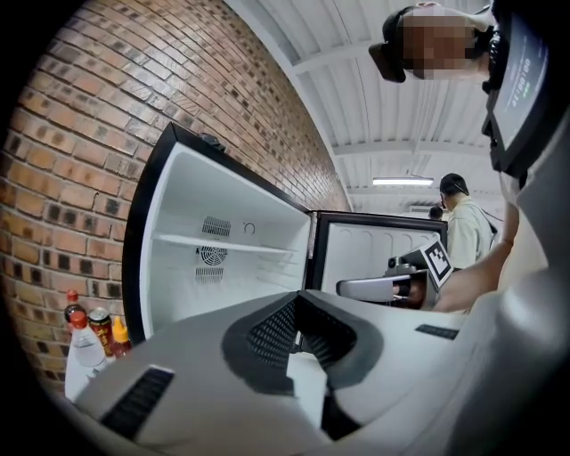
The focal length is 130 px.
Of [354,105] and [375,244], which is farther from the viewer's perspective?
[354,105]

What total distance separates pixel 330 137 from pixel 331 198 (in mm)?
976

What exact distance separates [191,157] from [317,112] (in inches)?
71.38

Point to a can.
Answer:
[99, 323]

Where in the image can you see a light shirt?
[468,226]

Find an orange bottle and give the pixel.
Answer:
(118, 337)

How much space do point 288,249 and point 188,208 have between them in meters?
0.309

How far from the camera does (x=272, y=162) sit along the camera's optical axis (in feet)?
2.510

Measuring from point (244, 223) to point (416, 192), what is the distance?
3588 mm

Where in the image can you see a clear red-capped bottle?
(85,343)

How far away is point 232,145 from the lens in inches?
20.52

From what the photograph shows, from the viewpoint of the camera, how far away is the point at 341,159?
221.1 centimetres

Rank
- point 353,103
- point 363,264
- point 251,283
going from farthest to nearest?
point 353,103
point 251,283
point 363,264

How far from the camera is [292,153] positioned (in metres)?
0.941

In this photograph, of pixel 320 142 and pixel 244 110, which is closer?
pixel 244 110

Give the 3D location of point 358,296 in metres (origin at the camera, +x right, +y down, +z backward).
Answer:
(0.075, 0.086, -0.140)

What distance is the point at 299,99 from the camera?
3.189 feet

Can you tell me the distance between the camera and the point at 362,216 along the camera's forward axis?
0.360 metres

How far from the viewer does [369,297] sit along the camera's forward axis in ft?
0.448

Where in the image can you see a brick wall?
[72, 134]

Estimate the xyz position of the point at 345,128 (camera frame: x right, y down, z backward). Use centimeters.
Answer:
(72.1, -136.9, -164.0)

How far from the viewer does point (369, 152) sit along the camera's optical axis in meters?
1.796
